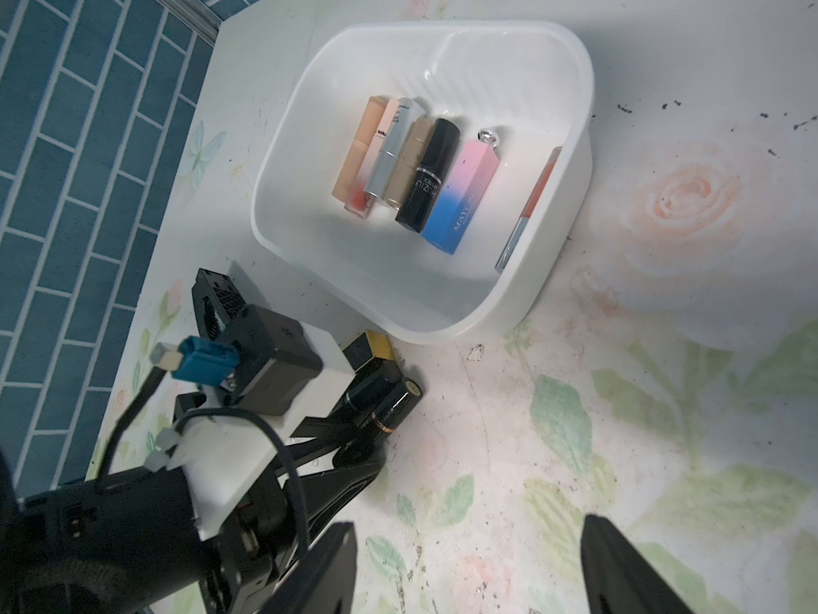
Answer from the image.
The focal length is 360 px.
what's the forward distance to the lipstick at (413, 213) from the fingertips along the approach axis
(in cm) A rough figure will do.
About 20 centimeters.
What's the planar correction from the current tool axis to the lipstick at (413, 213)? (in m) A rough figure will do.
Left 0.03 meters, up 0.04 meters.
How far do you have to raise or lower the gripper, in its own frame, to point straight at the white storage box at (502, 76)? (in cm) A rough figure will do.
Up 12 centimeters.
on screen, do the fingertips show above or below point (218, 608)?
Above.
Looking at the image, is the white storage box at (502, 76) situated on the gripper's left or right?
Right.
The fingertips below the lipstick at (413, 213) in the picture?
Yes.
